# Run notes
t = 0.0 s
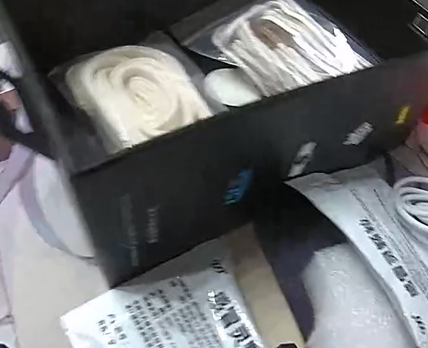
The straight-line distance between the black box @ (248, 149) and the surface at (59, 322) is 0.091 metres.
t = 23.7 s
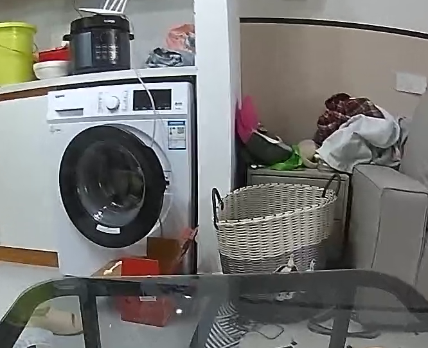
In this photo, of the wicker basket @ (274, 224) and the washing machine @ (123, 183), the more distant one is the washing machine.
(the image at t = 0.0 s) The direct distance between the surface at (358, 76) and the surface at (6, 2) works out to 0.141 metres.
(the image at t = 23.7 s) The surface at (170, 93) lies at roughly 1.439 metres from the camera.
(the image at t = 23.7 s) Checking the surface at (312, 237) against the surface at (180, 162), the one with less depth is the surface at (312, 237).
